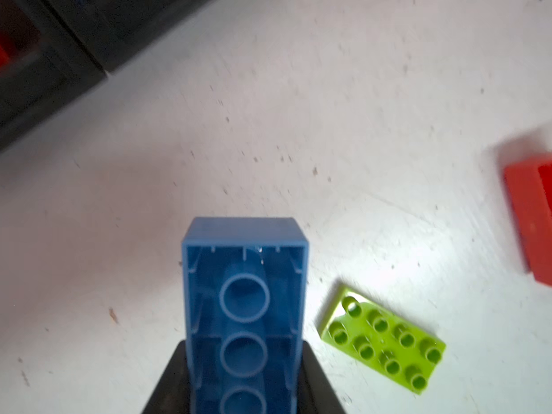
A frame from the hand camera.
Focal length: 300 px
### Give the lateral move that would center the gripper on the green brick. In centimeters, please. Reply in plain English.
The sideways correction needed to align the end effector with the green brick is 7.0 centimeters to the right.

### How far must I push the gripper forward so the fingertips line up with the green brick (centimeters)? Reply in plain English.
The green brick lies ahead of the gripper tips, along the gripper axis, by 5.7 centimeters.

